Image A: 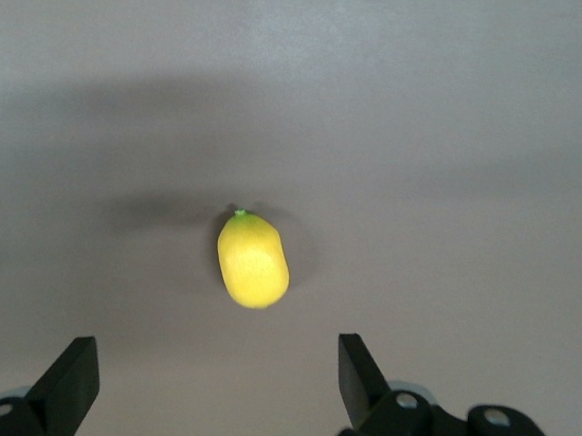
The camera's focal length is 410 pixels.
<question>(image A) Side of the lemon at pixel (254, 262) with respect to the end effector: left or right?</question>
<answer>right</answer>
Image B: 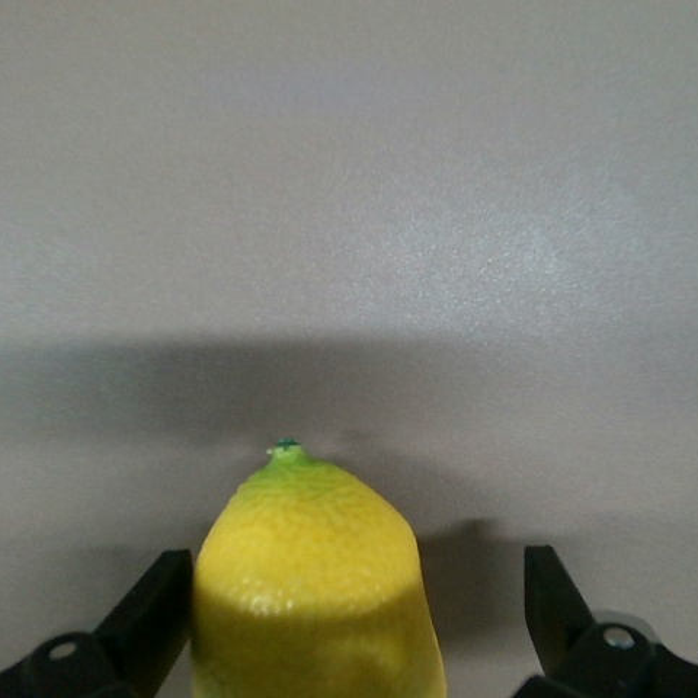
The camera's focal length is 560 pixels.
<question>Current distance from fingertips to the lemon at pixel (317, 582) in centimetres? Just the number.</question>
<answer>4.3</answer>
